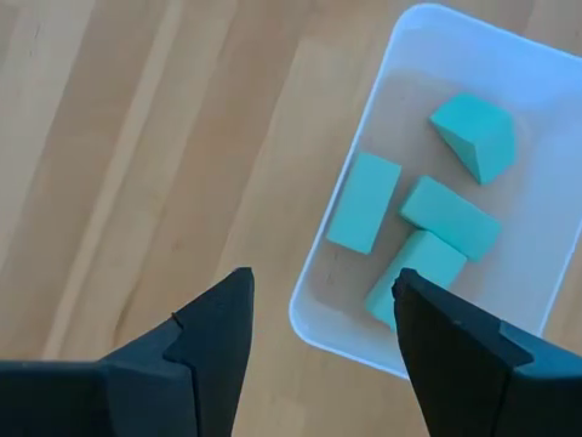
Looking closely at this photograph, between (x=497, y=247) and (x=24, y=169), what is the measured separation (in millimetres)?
330

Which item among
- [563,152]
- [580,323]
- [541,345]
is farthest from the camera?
[580,323]

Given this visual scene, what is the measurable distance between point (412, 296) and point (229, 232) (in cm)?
19.4

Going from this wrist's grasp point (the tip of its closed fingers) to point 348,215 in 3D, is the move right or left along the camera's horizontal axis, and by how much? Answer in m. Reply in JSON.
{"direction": "right", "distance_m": 0.028}

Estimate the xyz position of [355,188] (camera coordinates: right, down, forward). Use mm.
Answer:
(42, -19, 256)

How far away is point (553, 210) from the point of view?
228 mm

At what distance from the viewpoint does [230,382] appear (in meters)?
0.082

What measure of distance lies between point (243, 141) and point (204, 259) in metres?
0.085

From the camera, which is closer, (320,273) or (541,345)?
(541,345)

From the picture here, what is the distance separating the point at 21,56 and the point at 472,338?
0.330 metres

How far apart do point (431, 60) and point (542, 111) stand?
0.260ft

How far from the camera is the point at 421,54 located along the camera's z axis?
0.250m

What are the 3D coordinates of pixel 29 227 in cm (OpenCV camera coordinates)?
(-18.4, 0.6, 27.2)

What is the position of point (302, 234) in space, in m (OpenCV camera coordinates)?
(0.008, 0.011, 0.270)

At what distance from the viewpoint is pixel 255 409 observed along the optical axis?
268 millimetres

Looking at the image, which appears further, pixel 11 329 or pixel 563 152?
pixel 11 329

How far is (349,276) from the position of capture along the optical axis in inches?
10.63

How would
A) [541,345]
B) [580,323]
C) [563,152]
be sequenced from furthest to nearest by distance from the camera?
[580,323], [563,152], [541,345]

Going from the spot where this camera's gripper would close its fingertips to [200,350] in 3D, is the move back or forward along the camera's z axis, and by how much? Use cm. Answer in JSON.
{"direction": "back", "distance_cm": 4.5}

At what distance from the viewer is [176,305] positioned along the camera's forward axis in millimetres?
270

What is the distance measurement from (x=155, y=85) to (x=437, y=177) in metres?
0.205

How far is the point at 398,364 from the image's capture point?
0.213 m

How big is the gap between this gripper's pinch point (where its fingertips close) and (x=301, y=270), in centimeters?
16.1

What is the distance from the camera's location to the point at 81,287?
0.889 feet

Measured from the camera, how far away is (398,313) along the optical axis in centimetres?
10.0

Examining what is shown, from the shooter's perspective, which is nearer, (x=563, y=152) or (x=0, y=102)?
(x=563, y=152)

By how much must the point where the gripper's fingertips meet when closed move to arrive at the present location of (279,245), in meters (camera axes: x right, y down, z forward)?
(-0.017, -0.002, 0.161)
